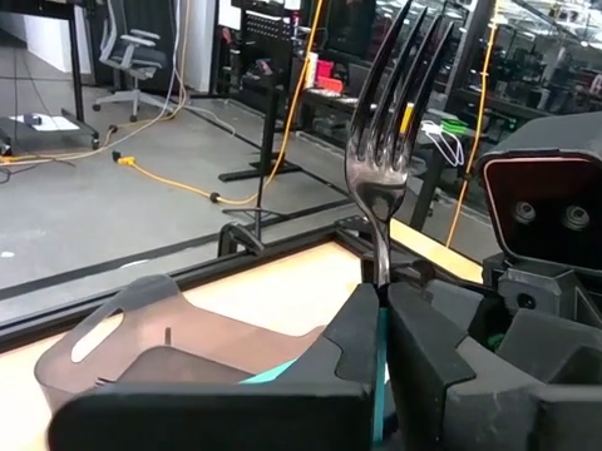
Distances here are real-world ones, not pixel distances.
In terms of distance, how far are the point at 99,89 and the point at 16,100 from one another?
768mm

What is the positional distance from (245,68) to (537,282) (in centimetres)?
257.5

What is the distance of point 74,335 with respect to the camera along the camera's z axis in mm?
317

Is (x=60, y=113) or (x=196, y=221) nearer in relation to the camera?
(x=196, y=221)

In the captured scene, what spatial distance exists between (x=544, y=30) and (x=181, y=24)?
3200mm

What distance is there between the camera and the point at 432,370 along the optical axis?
0.202ft

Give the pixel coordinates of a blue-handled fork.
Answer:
(388, 138)

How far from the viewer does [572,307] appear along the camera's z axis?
0.12m

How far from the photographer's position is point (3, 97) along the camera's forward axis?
122.10 inches

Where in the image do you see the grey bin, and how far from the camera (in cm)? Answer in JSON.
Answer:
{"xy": [186, 332], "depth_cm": 40.5}

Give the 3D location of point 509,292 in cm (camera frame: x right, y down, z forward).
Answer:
(7.4, 2.4, 13.6)

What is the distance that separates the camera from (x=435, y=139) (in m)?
1.98

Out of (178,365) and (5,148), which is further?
(5,148)

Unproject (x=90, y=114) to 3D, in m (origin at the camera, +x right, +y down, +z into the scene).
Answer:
(-1.720, -0.916, 3.516)

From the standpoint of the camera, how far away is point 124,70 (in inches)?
135.75

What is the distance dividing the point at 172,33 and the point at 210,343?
388.2 centimetres

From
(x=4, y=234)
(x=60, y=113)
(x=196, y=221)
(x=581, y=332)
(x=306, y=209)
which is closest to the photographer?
(x=581, y=332)

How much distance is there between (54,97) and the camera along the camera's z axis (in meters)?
3.35

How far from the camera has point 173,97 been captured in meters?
3.92
